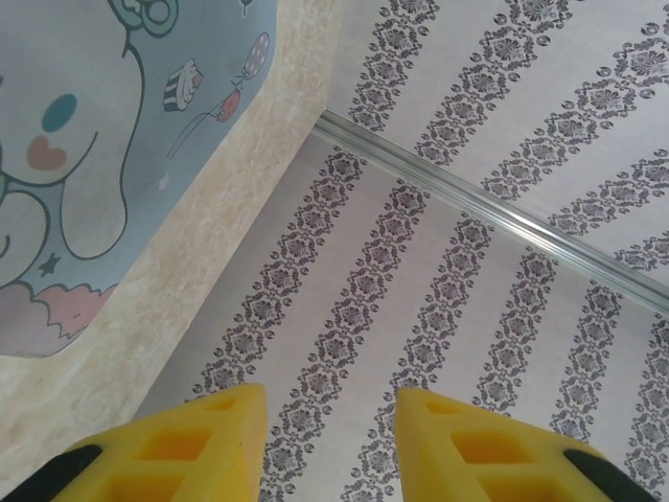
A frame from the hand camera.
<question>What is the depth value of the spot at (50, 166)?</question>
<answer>Roughly 7.8 cm</answer>
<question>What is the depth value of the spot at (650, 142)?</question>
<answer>Roughly 52.1 cm</answer>
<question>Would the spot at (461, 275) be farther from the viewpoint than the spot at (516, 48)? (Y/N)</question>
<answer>Y</answer>
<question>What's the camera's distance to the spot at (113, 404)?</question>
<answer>Roughly 42.1 cm</answer>
